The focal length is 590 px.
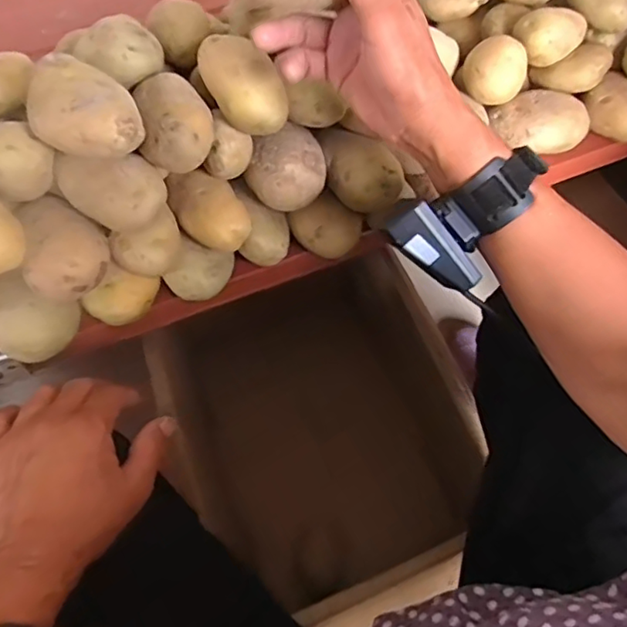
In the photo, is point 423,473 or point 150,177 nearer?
point 150,177

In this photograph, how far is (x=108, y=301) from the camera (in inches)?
17.95

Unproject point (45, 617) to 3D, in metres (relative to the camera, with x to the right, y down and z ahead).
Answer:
(-0.138, 0.156, 0.338)

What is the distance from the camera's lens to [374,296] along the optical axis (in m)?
0.820

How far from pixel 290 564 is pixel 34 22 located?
0.706 m

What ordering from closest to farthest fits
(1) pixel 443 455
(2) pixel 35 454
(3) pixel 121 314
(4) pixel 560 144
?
(2) pixel 35 454, (3) pixel 121 314, (4) pixel 560 144, (1) pixel 443 455

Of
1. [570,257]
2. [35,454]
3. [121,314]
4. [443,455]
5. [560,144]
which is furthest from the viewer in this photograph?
[443,455]

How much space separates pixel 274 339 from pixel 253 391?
78 millimetres

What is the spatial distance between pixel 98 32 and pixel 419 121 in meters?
0.249

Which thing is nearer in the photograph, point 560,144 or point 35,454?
point 35,454

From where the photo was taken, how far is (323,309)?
2.755 ft

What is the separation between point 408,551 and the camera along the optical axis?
0.772 m

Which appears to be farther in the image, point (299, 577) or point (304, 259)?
point (299, 577)

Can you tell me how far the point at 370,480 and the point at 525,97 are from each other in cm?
52.8

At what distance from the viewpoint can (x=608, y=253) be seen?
0.340 meters

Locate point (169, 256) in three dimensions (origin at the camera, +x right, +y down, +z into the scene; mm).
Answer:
(-105, -43, 441)

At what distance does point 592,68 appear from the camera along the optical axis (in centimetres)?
50.1

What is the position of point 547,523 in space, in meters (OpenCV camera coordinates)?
(0.171, 0.151, 0.429)

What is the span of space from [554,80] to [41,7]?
0.560m

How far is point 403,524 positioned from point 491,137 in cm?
58.6

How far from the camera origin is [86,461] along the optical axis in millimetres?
374

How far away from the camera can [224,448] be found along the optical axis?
2.723ft

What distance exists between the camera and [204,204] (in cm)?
43.8
